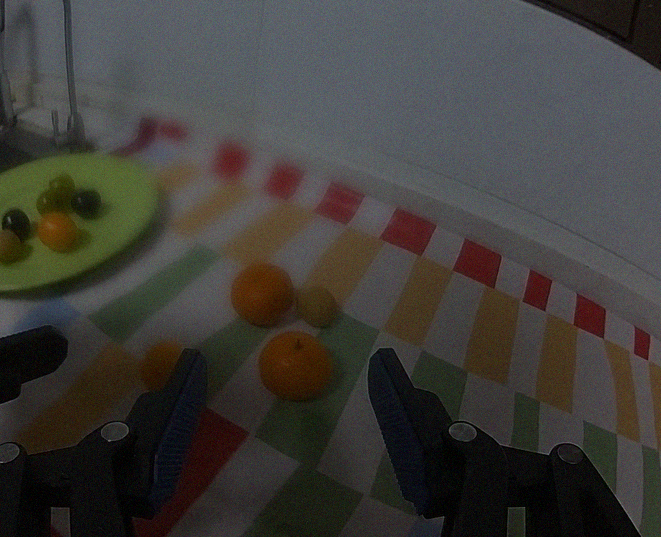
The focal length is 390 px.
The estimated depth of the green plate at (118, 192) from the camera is 32 centimeters.
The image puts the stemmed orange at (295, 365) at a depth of 20 centimeters.
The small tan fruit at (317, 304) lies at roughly 25 centimeters from the camera.
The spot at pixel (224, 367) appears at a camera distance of 22 centimeters.
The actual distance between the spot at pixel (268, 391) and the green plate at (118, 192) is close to 24 centimeters.
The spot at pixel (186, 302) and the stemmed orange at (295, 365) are 10 centimeters apart.
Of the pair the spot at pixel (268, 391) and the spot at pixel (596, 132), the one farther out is the spot at pixel (596, 132).
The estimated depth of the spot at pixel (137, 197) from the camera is 31 centimeters.
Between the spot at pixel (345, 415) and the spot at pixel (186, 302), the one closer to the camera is the spot at pixel (345, 415).
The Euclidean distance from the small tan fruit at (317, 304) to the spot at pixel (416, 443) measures 18 centimeters.
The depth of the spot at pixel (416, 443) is 8 centimeters.
